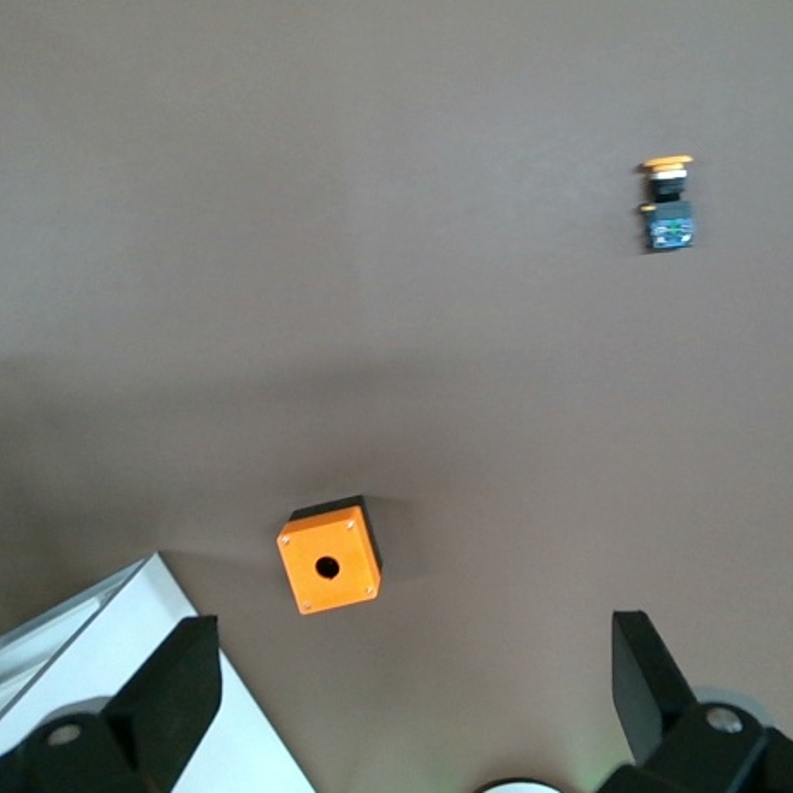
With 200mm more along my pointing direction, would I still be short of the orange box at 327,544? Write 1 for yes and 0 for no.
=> 1
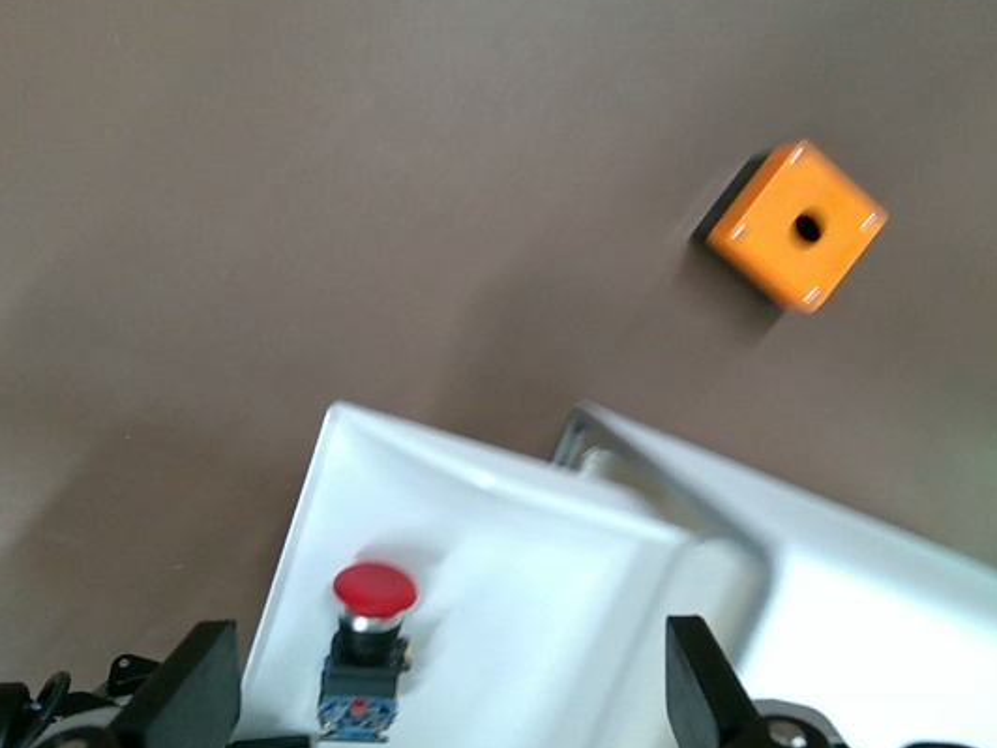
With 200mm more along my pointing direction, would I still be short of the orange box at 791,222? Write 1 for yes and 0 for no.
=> 1
